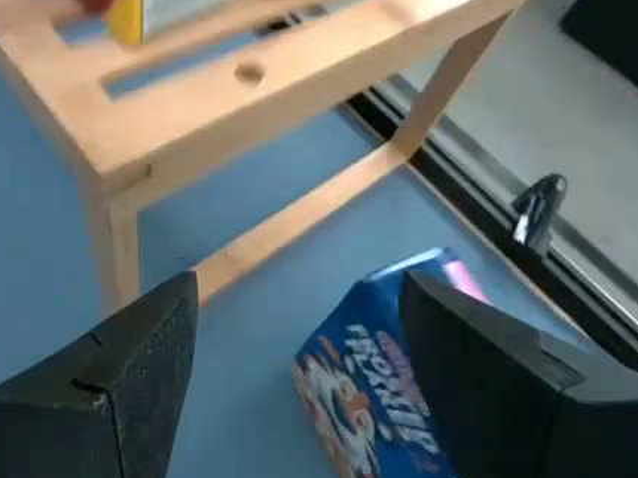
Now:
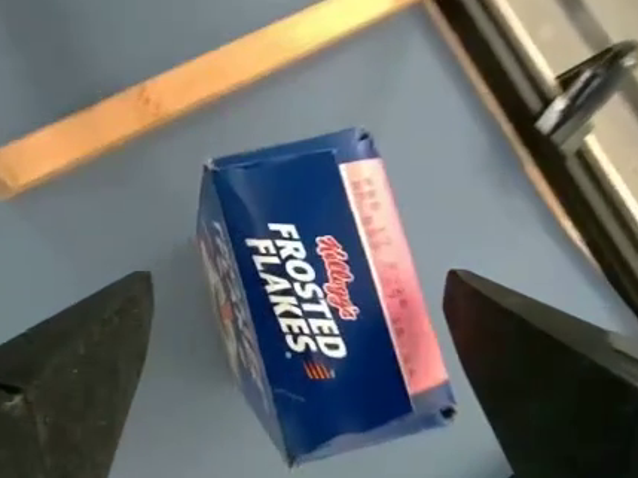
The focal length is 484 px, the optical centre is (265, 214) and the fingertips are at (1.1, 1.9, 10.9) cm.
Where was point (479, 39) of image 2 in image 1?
[455, 185]
